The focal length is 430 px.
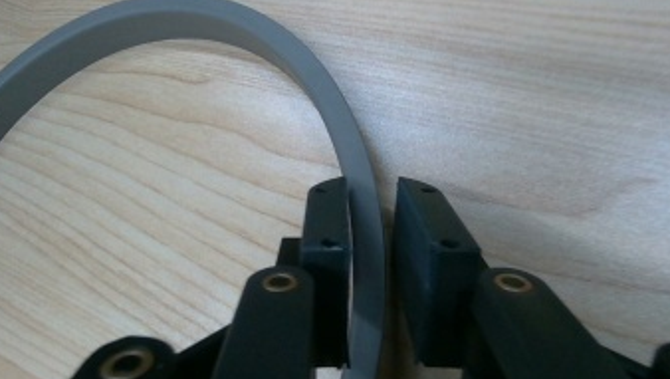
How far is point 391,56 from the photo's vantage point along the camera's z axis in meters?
0.133

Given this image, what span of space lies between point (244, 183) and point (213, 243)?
0.070 feet

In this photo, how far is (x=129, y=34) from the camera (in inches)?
6.85

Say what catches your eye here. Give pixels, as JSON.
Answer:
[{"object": "ring", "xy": [155, 12]}]

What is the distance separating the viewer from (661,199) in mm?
97

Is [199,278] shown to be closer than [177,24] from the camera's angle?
Yes

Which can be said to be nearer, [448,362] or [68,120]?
[448,362]

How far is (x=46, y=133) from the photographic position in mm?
180

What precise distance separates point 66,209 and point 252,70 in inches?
3.52

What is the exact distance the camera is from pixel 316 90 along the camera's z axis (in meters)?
0.119

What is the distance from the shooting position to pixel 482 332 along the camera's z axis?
0.063 m

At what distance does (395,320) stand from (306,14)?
0.109 meters

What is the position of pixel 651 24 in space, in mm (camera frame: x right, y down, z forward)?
(80, -42, 110)

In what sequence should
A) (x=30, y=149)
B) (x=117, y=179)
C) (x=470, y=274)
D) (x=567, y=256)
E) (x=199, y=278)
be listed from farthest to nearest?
(x=30, y=149) > (x=117, y=179) > (x=199, y=278) > (x=567, y=256) > (x=470, y=274)

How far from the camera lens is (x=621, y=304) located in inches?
3.70

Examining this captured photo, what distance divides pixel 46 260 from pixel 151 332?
0.059m

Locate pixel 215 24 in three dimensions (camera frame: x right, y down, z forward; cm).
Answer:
(-4.3, -5.8, 15.3)

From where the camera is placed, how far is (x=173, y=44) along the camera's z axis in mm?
170
